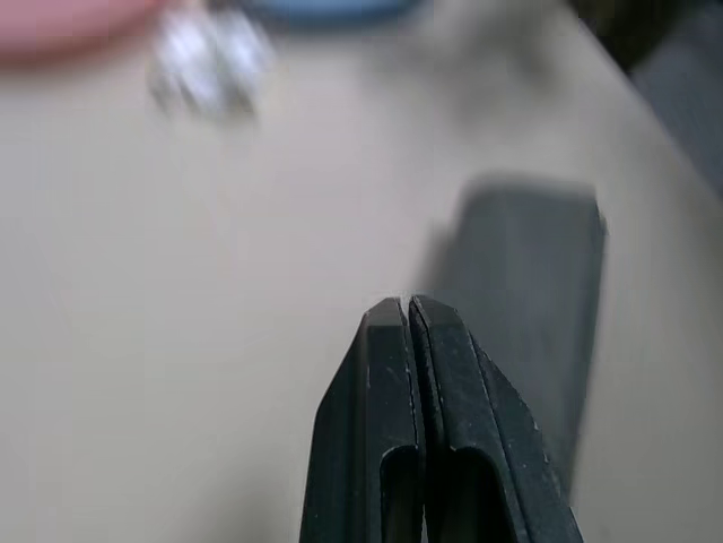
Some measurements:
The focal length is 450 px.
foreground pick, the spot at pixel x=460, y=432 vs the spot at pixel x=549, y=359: The spot at pixel x=460, y=432
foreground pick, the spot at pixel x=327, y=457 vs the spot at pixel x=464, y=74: The spot at pixel x=327, y=457
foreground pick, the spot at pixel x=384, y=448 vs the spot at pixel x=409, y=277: The spot at pixel x=384, y=448
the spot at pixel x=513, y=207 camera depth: 17.6 cm
